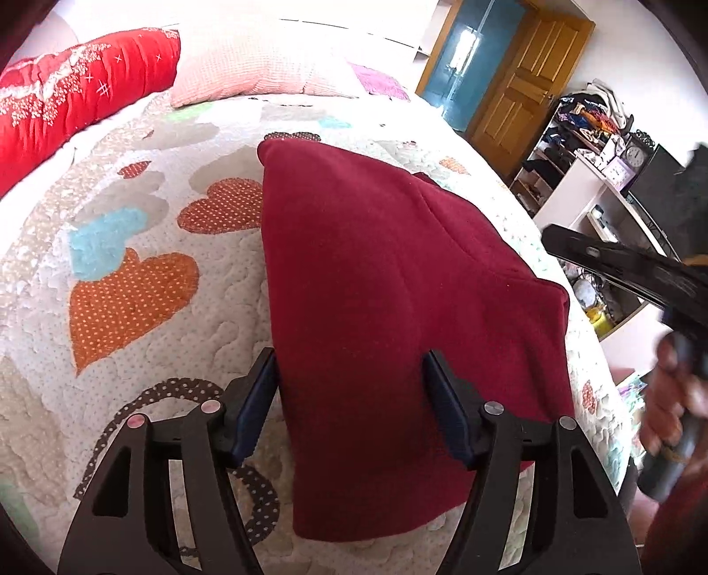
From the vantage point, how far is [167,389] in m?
0.12

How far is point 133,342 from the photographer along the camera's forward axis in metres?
0.13

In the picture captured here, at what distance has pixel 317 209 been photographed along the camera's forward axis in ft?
0.46

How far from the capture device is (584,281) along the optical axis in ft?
3.47

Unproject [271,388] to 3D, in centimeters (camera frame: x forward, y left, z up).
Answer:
(9.9, 3.1, -3.8)

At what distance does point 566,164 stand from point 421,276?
2.14 m

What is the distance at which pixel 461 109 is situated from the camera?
2.54m

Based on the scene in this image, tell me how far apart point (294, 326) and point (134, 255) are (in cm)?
15.9

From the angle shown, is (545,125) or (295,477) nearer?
(295,477)

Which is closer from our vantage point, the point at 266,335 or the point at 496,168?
the point at 266,335

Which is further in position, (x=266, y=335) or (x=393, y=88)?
(x=393, y=88)

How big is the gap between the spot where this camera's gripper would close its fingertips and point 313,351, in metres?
0.03

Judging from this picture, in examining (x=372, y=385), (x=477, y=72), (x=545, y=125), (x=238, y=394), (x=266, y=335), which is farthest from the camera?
(x=477, y=72)

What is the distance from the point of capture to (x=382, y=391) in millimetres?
101

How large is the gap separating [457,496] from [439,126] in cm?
71.6

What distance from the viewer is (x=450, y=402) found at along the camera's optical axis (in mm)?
82

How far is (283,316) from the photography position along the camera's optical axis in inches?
4.59

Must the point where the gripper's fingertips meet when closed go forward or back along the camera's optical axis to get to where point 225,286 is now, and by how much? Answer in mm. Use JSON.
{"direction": "forward", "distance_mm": 41}

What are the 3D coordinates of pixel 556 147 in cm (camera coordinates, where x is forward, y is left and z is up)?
(141.7, -155.1, 107.8)

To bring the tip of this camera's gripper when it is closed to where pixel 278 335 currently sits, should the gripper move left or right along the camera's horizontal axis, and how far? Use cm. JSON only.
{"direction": "left", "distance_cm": 3.1}

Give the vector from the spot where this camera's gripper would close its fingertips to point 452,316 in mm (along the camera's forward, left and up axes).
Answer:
(2, -52, 22)

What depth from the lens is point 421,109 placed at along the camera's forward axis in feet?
2.12

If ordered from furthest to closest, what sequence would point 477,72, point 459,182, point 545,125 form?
point 477,72 → point 545,125 → point 459,182

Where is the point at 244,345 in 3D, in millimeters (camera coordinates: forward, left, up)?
(151, 62, -32)

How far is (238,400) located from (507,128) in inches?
118.73

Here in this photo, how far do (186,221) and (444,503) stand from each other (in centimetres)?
25.9

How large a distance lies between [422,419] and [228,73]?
548mm
